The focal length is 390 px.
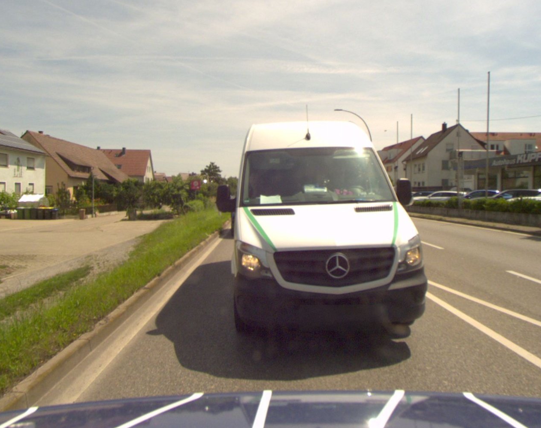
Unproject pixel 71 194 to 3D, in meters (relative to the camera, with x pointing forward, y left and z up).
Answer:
(51.18, 26.33, 2.66)

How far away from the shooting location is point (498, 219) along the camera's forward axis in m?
17.1

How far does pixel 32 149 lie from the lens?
137 ft

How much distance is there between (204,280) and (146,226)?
19.7m

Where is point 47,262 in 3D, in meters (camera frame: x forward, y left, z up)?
(12.24, 6.97, -1.51)

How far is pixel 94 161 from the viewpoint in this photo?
63921 millimetres

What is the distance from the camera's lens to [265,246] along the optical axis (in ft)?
12.3

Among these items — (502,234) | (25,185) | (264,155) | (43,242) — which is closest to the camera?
(264,155)

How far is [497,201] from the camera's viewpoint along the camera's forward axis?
17.2 meters

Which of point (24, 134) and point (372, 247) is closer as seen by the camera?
point (372, 247)

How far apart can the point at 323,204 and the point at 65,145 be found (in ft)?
205

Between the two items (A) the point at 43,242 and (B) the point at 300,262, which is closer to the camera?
(B) the point at 300,262

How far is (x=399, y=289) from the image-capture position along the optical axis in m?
3.59

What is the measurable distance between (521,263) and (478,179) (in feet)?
116

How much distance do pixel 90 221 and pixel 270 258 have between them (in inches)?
1293

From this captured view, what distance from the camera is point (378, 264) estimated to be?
11.4ft

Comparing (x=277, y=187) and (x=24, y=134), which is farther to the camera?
(x=24, y=134)

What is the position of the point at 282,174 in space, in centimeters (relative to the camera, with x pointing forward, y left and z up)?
(489, -14, 50)

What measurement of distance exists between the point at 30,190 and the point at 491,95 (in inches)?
1626

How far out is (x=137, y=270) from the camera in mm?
7659

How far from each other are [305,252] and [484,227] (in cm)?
1469

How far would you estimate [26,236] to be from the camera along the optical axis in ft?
68.4

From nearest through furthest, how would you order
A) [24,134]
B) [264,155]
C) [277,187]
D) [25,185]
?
[264,155], [277,187], [25,185], [24,134]
